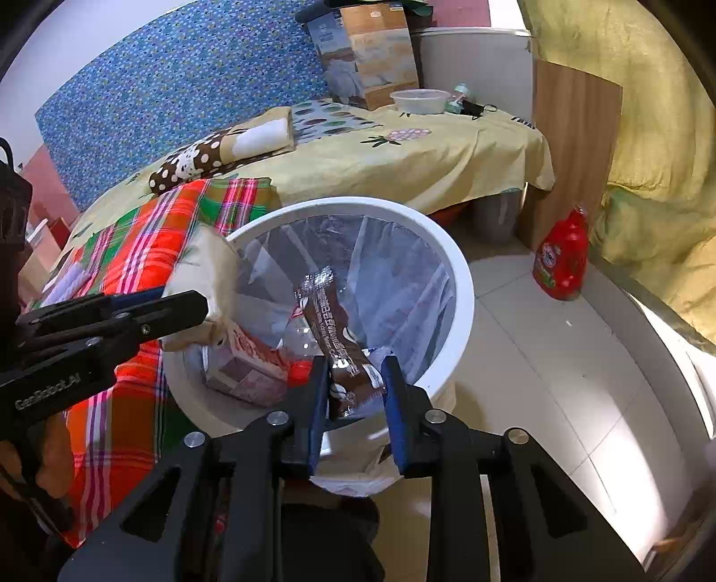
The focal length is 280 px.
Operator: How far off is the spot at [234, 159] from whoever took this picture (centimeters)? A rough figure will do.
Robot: The depth is 65 cm.
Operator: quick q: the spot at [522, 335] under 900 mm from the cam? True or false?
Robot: true
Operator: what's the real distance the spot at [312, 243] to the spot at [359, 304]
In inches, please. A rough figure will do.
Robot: Roughly 4 in in a straight line.
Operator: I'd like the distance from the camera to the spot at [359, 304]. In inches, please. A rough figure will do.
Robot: That's 13 in.
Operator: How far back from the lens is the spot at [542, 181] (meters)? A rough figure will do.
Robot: Approximately 0.63 m.
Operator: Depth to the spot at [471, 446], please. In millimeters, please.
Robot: Estimated at 63 mm.
